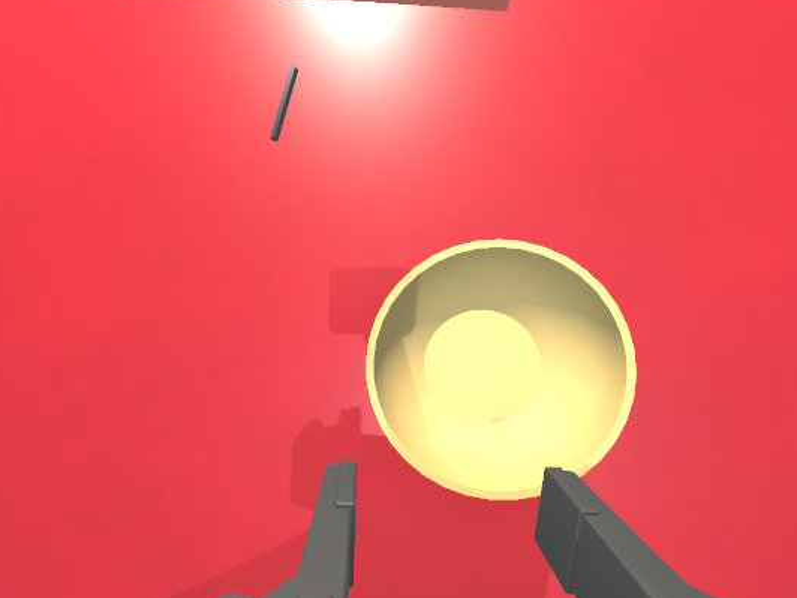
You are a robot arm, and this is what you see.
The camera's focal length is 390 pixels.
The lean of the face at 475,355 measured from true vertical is 90 deg.
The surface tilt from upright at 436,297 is 40 deg.
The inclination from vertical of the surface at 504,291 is 44 deg.
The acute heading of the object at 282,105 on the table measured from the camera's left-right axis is 75 deg.
